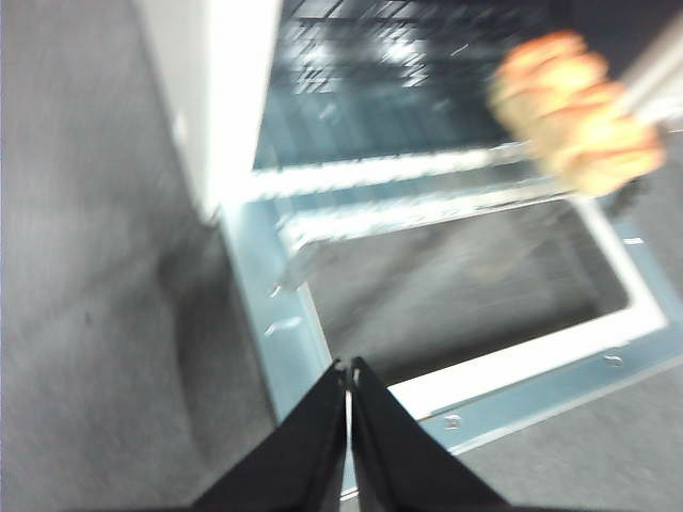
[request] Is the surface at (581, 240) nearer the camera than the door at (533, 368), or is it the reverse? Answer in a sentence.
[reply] The door at (533, 368) is nearer.
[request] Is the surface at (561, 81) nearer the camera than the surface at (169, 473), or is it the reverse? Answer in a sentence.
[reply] The surface at (169, 473) is nearer.
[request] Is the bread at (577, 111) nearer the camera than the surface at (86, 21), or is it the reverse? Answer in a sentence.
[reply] The bread at (577, 111) is nearer.
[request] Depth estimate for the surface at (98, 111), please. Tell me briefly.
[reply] 325 mm from the camera.
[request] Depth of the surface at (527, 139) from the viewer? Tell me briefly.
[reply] 309 mm or so.
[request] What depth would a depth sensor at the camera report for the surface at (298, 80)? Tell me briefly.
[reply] Around 348 mm.
